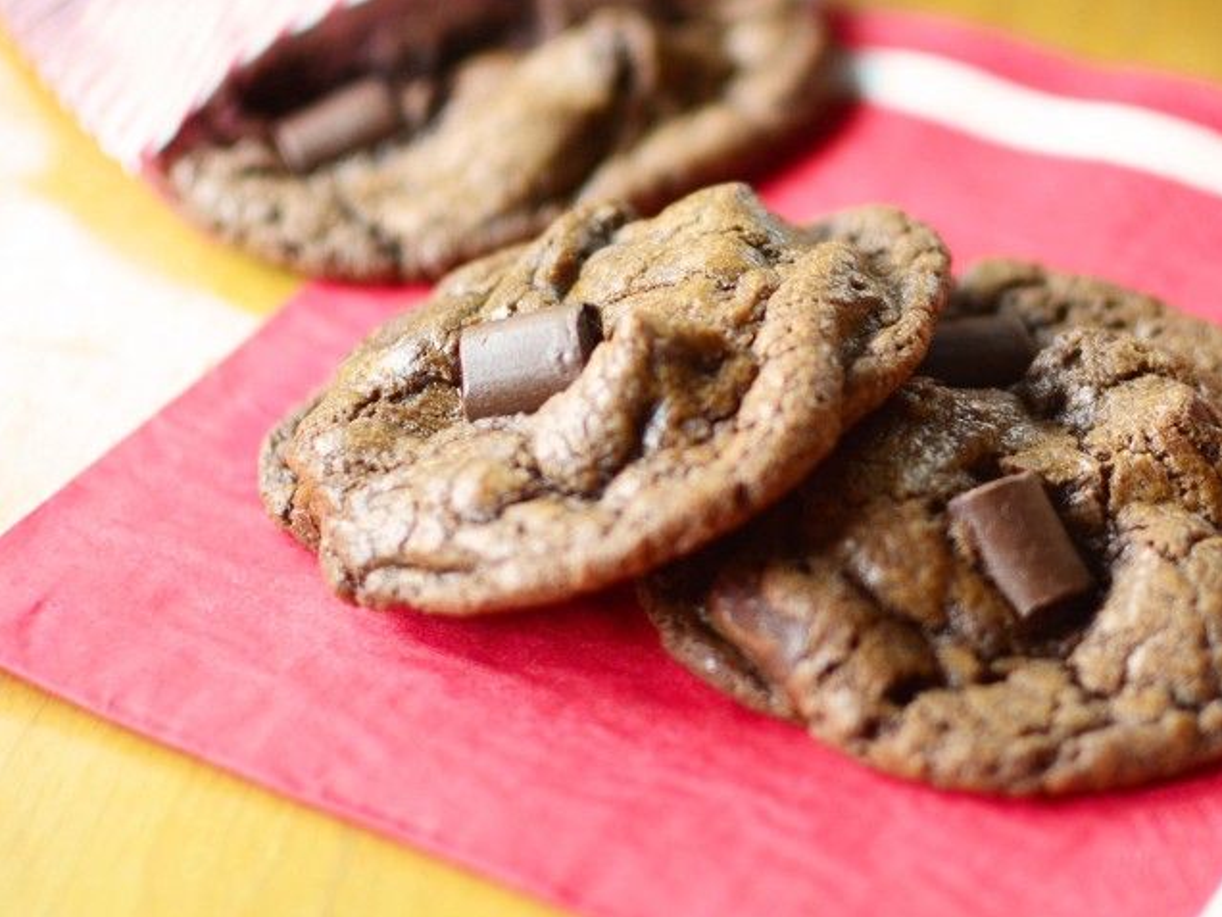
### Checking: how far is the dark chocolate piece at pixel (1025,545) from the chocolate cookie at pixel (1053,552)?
It comes to 3 mm.

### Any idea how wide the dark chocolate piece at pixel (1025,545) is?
Probably around 9 mm.

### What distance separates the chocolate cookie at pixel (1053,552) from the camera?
The chocolate cookie at pixel (1053,552) sits about 268 mm away.

